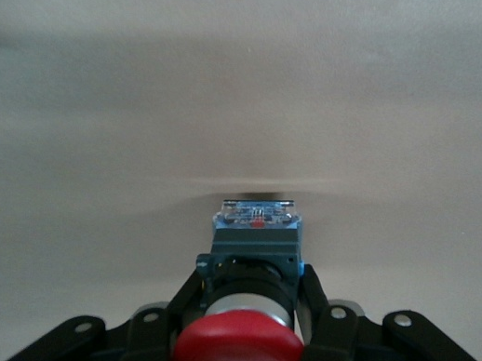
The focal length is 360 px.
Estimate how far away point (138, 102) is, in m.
0.157
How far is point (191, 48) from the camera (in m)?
0.151
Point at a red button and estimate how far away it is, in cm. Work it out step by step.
Position in the image: (238, 339)
Edges: (177, 339), (299, 339)
Apparent size = 299 - 177 = 122 px
Physical size ≈ 3.3 cm
Depth = focal length · physical size / apparent size = 360 · 3.3 / 122 = 9.7 cm
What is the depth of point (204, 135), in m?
0.164
